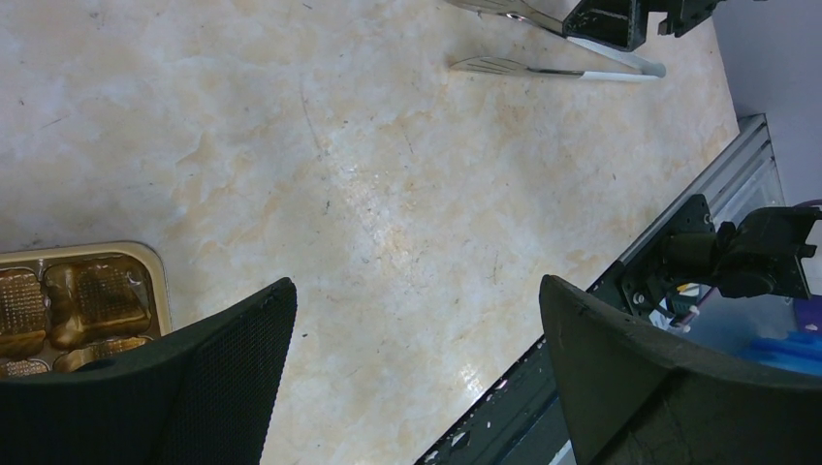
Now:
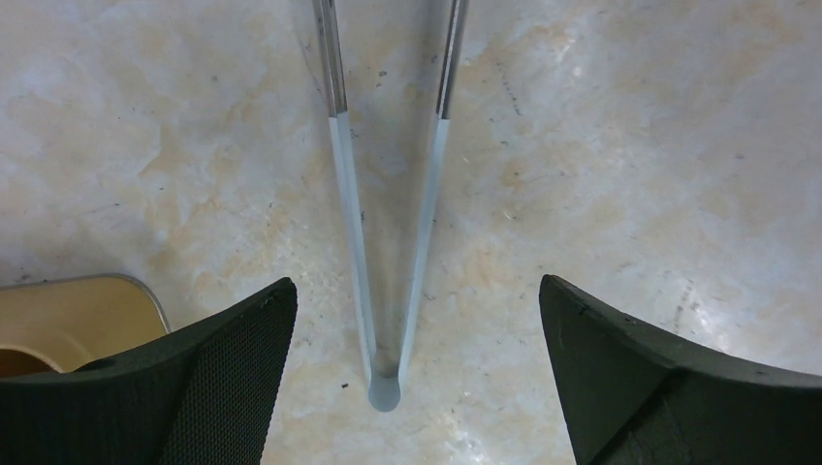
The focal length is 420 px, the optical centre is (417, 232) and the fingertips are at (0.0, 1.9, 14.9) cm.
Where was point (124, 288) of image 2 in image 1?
[135, 253]
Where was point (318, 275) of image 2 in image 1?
[294, 244]
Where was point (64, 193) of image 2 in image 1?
[106, 171]
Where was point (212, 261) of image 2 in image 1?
[219, 231]
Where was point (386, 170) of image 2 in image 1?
[344, 175]
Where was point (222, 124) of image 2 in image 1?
[246, 137]
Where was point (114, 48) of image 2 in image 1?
[182, 81]
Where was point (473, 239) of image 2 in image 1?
[390, 221]
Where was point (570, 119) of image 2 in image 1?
[435, 158]
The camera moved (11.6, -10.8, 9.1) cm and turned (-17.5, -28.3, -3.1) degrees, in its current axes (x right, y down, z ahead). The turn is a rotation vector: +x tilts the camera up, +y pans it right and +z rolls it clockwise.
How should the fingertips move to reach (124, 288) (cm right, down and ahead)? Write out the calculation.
Match in image 1: (135, 253)
Lens distortion: small
Corrected for the turn = (135, 253) rotated by (17.5, 28.3, 3.1) degrees = (375, 119)
Parallax in x = 375 - 124 = 251 px
Pixels from centre = 375 - 417 = -42 px
Depth = (focal length * move right - pixels from centre * move ahead) / parallax = (420 * 11.6 - (-42) * 9.1) / 251 = (4872 - (-382.2)) / 251 = 5254.2 / 251 = 20.9 cm
Right of the camera ≈ -14.8 cm
Down from the camera ≈ 2.8 cm
Offset = (right, down, depth) - fingertips = (-14.8, 2.8, 20.9) - (0.0, 1.9, 14.9) = (-14.8, 0.9, 6.0) cm
Between the fingers? no
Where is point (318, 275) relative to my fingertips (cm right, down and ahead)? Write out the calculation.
Match in image 1: (294, 244)
Lens distortion: small
Corrected for the turn = (294, 244) rotated by (17.5, 28.3, 3.1) degrees = (510, 110)
Parallax in x = 510 - 318 = 192 px
Pixels from centre = 510 - 417 = 93 px
Depth = (focal length * move right - pixels from centre * move ahead) / parallax = (420 * 11.6 - 93 * 9.1) / 192 = (4872 - 846.3) / 192 = 4025.7 / 192 = 21.0 cm
Right of the camera = (x - centre x) * depth / focal length = (318 - 417) * 21.0 / 420 = -5.0 cm
Down from the camera = (y - centre y) * depth / focal length = (275 - 232) * 21.0 / 420 = 2.1 cm
Offset = (right, down, depth) - fingertips = (-5.0, 2.1, 21.0) - (0.0, 1.9, 14.9) = (-5.0, 0.2, 6.1) cm
Between the fingers? no
